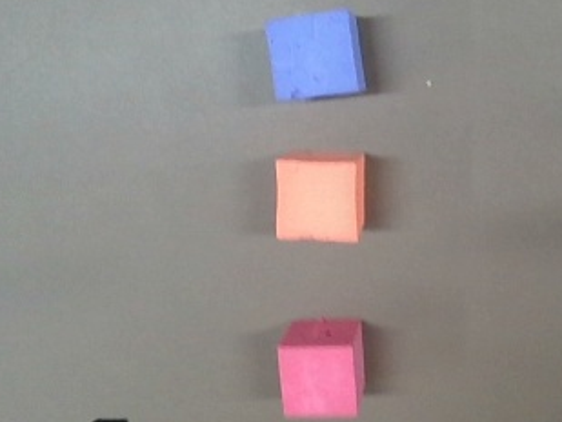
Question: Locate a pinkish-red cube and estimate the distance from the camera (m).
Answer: (321, 370), 0.553 m

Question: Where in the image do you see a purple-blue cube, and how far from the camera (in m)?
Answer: (315, 55), 0.504 m

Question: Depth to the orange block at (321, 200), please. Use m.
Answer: 0.529

